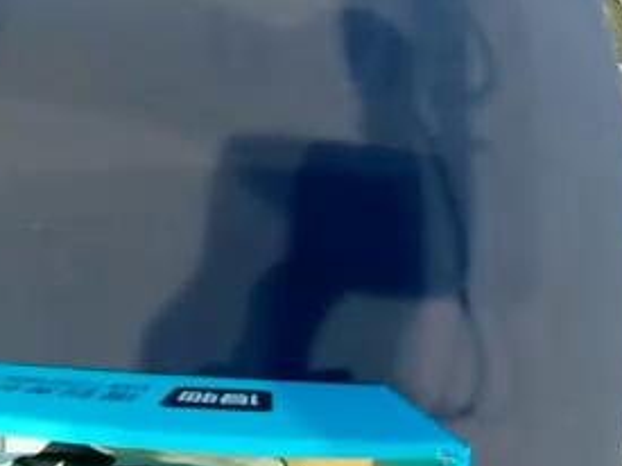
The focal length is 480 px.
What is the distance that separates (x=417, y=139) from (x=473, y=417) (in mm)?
208

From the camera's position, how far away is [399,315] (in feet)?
1.062

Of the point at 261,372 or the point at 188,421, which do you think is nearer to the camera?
the point at 188,421

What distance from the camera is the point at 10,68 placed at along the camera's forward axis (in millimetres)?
329

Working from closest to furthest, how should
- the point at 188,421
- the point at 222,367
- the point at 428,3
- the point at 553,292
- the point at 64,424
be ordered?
the point at 64,424 → the point at 188,421 → the point at 222,367 → the point at 553,292 → the point at 428,3

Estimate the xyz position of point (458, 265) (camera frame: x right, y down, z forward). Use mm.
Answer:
(106, 21, 333)

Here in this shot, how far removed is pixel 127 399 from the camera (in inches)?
8.64

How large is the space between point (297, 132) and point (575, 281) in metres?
0.244

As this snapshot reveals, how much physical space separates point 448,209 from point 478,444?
17.5 cm

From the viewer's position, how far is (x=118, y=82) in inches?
13.11

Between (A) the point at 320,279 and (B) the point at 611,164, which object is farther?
(B) the point at 611,164

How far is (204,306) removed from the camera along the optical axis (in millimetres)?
313

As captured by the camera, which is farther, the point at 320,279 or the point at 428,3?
the point at 428,3

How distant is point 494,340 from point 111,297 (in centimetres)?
27.5

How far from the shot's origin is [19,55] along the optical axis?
331 millimetres

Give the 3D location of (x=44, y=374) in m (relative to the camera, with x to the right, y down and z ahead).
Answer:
(-0.171, 0.084, 0.262)

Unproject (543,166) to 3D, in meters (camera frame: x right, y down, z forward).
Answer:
(0.186, -0.061, 0.353)

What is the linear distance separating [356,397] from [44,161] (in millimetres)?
279

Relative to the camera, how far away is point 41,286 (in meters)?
0.305

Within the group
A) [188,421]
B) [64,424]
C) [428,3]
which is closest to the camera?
[64,424]

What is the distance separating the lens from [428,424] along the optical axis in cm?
20.8

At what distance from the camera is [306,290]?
0.321 metres

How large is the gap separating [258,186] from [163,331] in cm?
11.8
